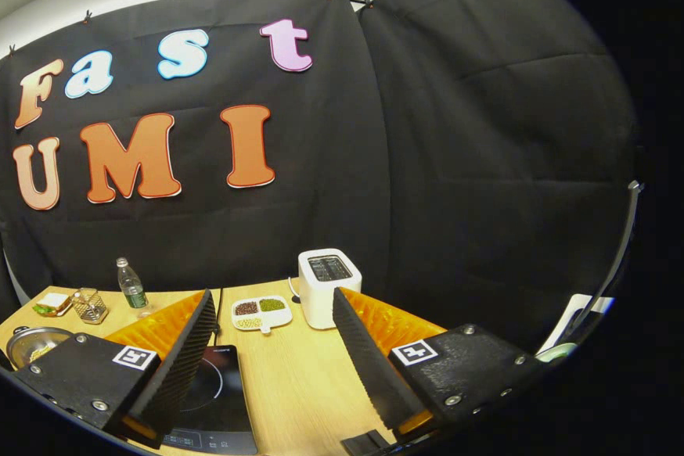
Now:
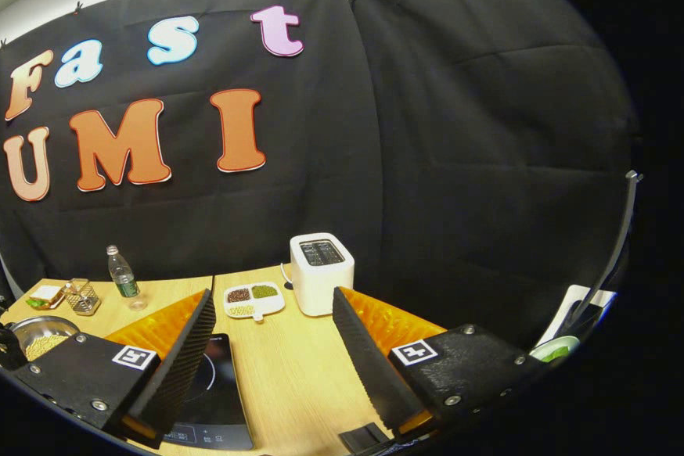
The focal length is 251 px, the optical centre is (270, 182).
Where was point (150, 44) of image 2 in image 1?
[160, 58]
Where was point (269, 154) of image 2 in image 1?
[278, 170]
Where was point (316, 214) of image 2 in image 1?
[325, 230]
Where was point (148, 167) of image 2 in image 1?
[158, 181]
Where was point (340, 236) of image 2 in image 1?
[347, 252]
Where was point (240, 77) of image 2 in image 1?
[250, 92]
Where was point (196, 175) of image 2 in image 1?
[205, 190]
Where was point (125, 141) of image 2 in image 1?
[136, 155]
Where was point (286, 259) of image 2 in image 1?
[294, 273]
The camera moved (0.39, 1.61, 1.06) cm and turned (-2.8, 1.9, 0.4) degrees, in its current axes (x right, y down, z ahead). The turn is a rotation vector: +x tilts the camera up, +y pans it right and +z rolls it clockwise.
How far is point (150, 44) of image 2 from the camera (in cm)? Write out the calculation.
In image 1: (160, 58)
Lens distortion: too large to triangulate
Depth by eye ≈ 70.2 cm
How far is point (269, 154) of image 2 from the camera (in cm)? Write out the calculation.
In image 1: (278, 170)
Lens distortion: small
With the camera's turn undone = (278, 170) rotated by (2.8, -1.9, -0.4) degrees = (270, 158)
Parallax in y = 158 - 154 = 4 px, too small to triangulate
Depth by eye ≈ 83.3 cm
